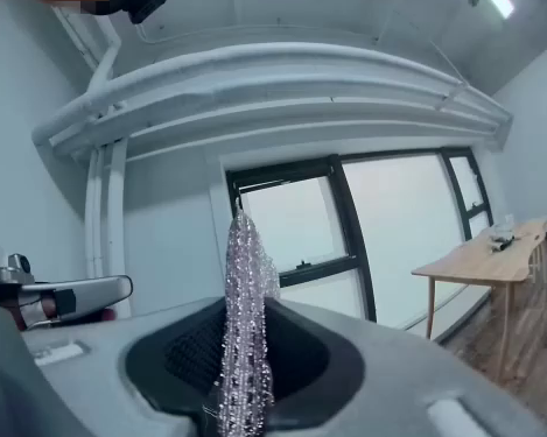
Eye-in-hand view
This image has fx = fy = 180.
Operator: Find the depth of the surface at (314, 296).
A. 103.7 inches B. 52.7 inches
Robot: B. 52.7 inches
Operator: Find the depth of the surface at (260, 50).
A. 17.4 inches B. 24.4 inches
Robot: B. 24.4 inches
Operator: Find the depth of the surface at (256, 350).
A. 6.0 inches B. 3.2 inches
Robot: B. 3.2 inches
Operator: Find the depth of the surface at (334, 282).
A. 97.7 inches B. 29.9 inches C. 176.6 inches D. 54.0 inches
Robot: D. 54.0 inches
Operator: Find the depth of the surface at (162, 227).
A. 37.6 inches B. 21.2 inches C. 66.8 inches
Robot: A. 37.6 inches
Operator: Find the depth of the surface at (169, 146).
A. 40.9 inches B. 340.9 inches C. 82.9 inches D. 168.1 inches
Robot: A. 40.9 inches
